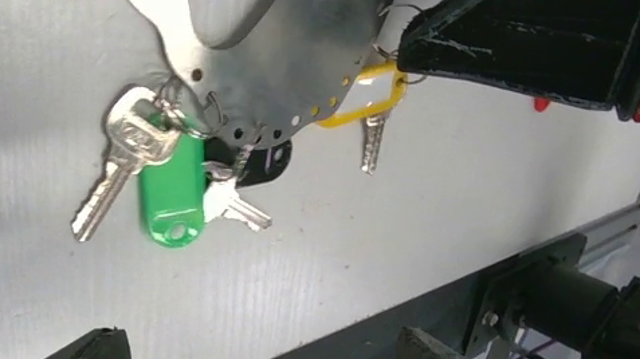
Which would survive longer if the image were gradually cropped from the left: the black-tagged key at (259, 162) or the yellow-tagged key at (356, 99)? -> the yellow-tagged key
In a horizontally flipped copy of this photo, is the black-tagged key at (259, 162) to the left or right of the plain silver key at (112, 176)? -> left
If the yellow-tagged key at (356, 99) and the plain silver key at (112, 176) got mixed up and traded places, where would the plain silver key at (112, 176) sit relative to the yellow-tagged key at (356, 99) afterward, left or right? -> right
